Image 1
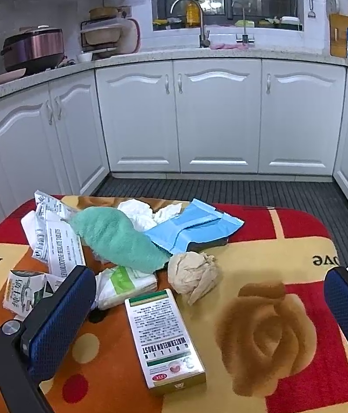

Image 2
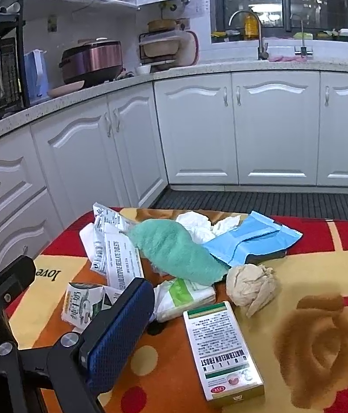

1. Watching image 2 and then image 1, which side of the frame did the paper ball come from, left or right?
right
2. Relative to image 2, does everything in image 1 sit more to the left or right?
left
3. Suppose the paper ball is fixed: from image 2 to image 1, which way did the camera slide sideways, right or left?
right
